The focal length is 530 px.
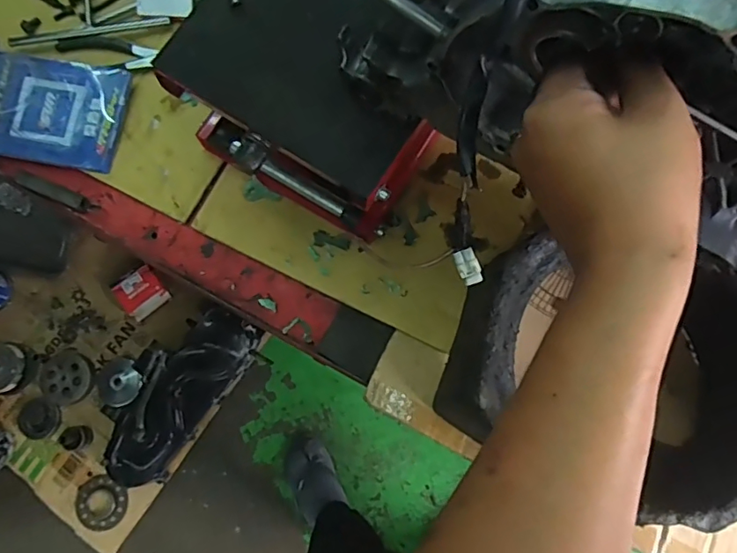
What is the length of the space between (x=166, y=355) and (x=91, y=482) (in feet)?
1.186

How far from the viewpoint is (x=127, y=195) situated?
616mm

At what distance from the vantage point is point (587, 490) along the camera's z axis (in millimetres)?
217

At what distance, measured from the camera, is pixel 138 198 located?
23.99 inches

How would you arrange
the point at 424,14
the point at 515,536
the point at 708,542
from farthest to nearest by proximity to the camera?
the point at 708,542 > the point at 424,14 > the point at 515,536

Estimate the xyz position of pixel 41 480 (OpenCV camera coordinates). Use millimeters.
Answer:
(-751, 468, 1198)

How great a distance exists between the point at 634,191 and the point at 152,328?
4.096 ft

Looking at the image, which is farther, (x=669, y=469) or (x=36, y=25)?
(x=36, y=25)

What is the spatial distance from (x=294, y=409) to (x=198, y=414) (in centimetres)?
21.8

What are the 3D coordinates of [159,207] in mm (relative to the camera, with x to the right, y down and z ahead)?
(-242, -80, 607)

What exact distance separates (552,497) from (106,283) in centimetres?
133.7

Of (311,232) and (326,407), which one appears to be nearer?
(311,232)

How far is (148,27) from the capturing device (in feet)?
2.140

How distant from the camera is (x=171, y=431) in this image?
1169 mm

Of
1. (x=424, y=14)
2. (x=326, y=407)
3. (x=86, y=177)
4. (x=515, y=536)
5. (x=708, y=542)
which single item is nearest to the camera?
(x=515, y=536)

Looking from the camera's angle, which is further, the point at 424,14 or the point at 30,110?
the point at 30,110

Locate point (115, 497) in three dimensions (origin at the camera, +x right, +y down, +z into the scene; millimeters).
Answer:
(-577, 502, 1194)

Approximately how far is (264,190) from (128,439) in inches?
30.99

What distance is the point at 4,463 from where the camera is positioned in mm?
1227

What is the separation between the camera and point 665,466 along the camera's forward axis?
1.742 ft

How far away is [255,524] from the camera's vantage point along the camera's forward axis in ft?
3.925

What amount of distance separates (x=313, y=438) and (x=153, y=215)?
769 mm

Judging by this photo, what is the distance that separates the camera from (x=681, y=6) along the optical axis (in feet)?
0.767
